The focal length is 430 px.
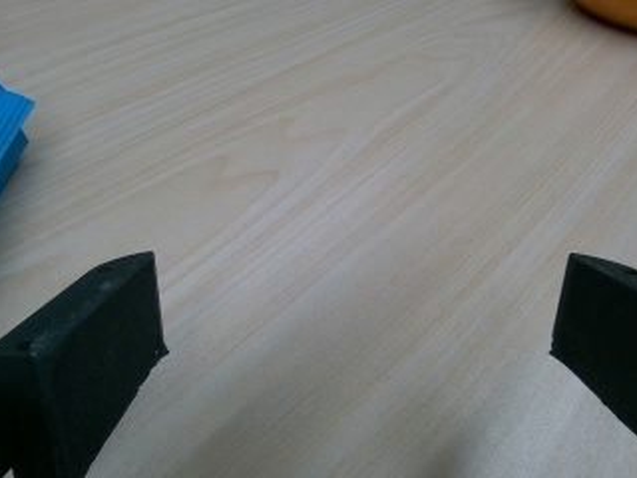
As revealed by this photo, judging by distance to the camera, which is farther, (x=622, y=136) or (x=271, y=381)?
(x=622, y=136)

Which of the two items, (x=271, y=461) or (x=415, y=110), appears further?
(x=415, y=110)

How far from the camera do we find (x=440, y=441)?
11.6 cm

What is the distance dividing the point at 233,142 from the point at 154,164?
34 millimetres

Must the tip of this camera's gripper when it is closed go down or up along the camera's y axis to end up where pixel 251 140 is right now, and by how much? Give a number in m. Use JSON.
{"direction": "up", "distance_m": 0.051}

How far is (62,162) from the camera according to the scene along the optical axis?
0.573 ft

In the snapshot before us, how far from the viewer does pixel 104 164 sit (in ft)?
0.573

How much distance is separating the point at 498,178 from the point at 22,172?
0.634 ft

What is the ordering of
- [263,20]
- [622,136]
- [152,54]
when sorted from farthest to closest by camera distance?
[263,20] → [152,54] → [622,136]

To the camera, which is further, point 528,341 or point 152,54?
point 152,54

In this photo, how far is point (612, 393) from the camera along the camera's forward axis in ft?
0.256

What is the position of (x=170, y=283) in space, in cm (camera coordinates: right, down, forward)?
(-4.9, 1.5, 14.2)

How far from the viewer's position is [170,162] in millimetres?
178

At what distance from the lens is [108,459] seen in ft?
0.358

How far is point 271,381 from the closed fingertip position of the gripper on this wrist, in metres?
0.042

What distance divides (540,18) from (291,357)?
0.276 m

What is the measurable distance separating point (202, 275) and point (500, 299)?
3.95 inches

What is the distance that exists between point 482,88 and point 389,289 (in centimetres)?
13.7

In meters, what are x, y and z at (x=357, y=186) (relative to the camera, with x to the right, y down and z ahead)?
(0.016, -0.021, 0.175)

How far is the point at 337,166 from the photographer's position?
0.594 feet

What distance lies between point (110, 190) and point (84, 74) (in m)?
0.087

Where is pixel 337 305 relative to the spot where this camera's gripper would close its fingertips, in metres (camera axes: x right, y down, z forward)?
(-0.003, 0.014, 0.027)

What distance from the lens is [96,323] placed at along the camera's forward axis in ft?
0.218

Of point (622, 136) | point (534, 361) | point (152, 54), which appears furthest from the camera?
point (152, 54)

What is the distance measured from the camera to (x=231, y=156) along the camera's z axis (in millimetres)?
181

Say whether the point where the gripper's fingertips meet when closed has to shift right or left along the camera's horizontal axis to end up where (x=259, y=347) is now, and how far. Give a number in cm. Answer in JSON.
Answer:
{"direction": "left", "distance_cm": 2.7}

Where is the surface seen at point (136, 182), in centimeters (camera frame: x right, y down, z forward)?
(-7.2, -2.2, 16.9)
